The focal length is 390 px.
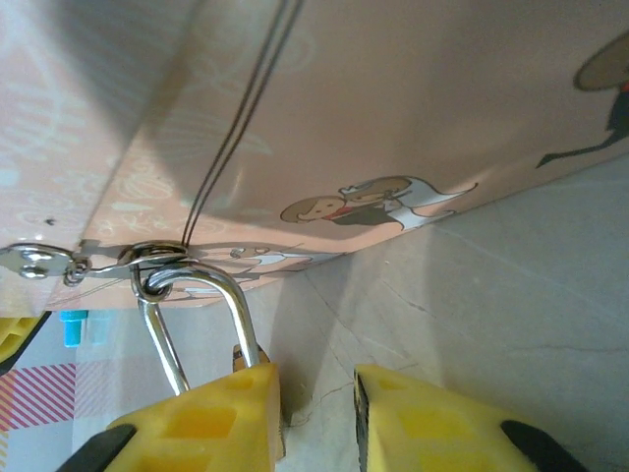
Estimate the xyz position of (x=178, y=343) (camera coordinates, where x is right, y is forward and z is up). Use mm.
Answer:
(-78, 228, -63)

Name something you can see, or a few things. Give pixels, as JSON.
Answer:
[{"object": "pink tin", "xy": [393, 118]}, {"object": "metal hasp", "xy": [147, 258]}]

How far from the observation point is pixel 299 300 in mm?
134

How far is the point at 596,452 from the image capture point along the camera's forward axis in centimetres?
6.4

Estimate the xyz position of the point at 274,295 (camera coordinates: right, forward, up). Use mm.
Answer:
(-13, 147, -22)

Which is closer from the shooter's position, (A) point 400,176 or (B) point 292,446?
(A) point 400,176

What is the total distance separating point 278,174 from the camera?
0.064m

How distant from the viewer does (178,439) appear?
0.061 m

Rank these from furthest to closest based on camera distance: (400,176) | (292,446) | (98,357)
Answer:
(98,357) > (292,446) > (400,176)

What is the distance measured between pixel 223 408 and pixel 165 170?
44 mm

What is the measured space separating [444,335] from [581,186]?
0.041 meters

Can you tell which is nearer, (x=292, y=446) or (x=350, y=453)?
(x=350, y=453)

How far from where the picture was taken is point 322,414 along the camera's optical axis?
0.119 metres

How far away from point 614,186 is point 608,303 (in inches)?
0.78

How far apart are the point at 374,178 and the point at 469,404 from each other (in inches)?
1.74

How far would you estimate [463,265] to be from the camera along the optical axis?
0.086 meters

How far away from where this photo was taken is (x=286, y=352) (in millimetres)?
138

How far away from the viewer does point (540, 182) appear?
73 millimetres
